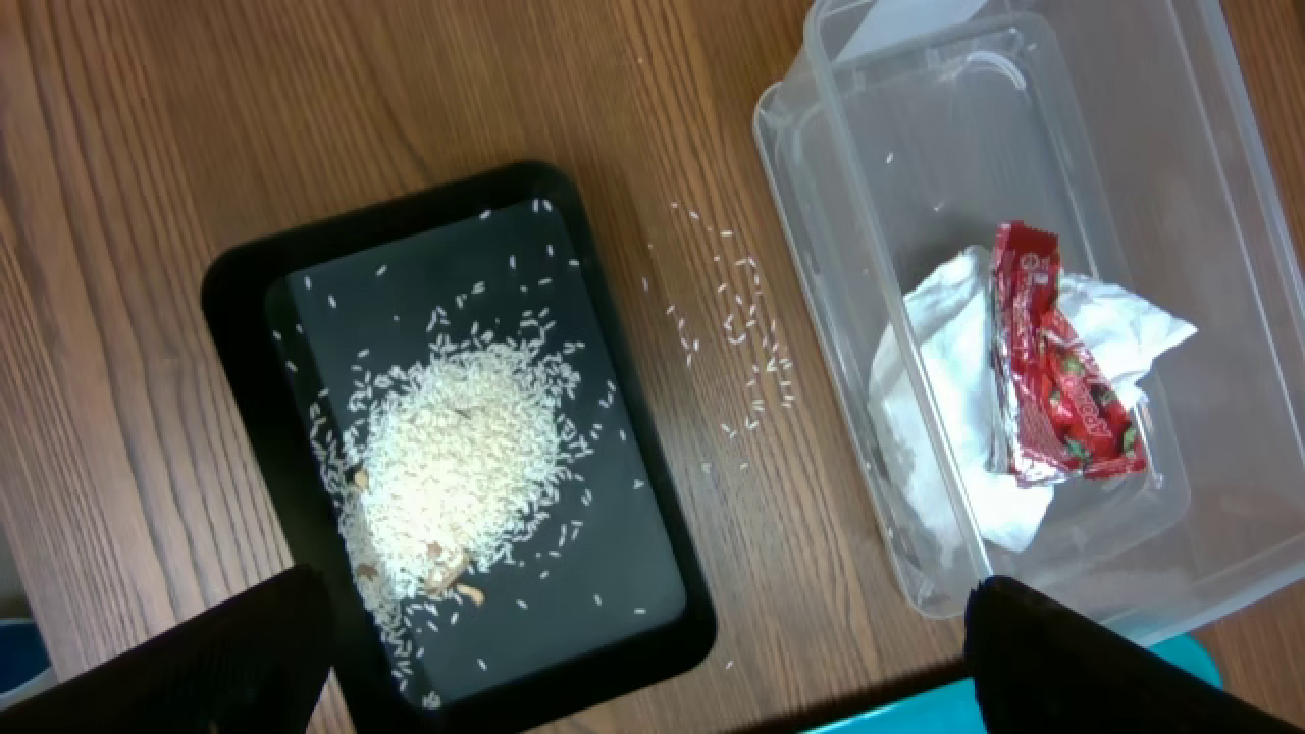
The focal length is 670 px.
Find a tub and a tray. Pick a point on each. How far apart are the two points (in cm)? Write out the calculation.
Tub: pixel (818, 243), depth ≈ 37.4 cm
Tray: pixel (592, 349), depth ≈ 36.6 cm
Offset in the image plane ≈ 14.0 cm
Depth offset = 37.4 − 36.6 = 0.8 cm
Total distance = √(offset in the image plane² + depth offset²) = √(14.0² + 0.8²) = 14.0 cm
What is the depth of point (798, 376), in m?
0.381
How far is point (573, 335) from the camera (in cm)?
36.4
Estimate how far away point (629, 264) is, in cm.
36.9
